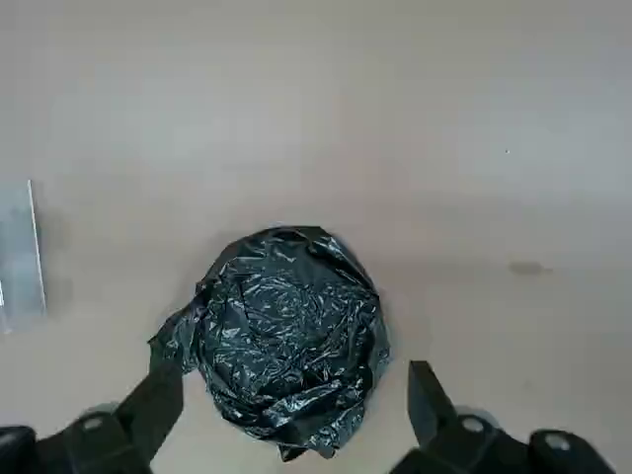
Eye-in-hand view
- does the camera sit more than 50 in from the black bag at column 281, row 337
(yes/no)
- No.
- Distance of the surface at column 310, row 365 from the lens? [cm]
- Close to 64.8 cm.
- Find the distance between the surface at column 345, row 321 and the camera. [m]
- The camera is 0.628 m from the surface at column 345, row 321.
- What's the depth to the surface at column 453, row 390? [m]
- It's roughly 0.659 m from the lens.
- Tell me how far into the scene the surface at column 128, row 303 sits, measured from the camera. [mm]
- Approximately 648 mm.
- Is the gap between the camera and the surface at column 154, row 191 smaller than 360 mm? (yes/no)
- No.
